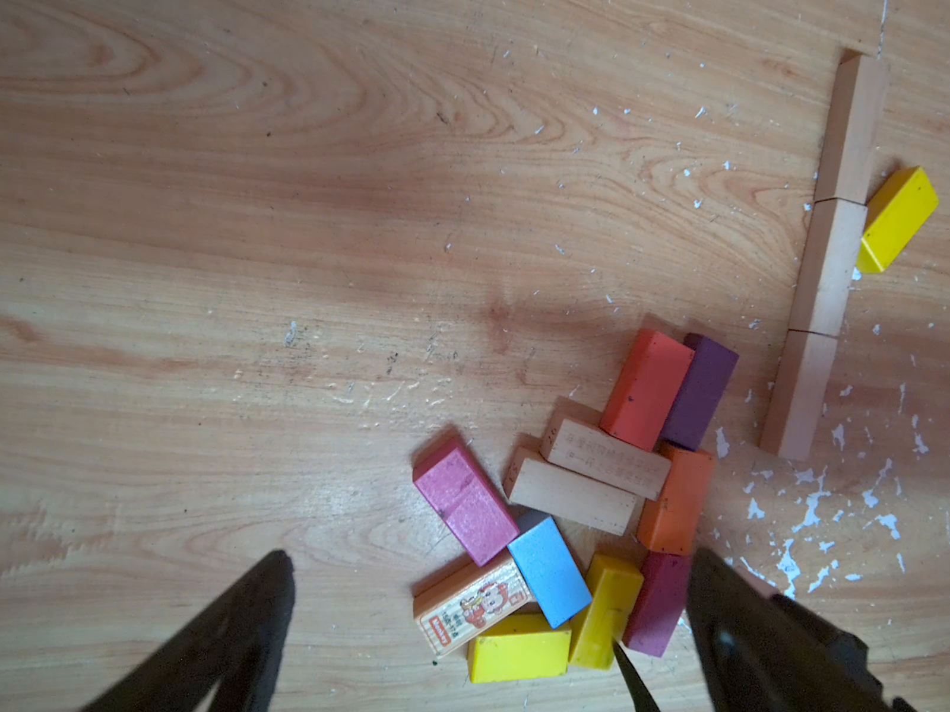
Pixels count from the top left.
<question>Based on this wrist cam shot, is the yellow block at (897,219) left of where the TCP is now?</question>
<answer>no</answer>
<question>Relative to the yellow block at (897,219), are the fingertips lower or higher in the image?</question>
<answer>lower</answer>
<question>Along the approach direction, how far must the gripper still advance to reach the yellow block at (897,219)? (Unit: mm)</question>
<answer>194 mm</answer>
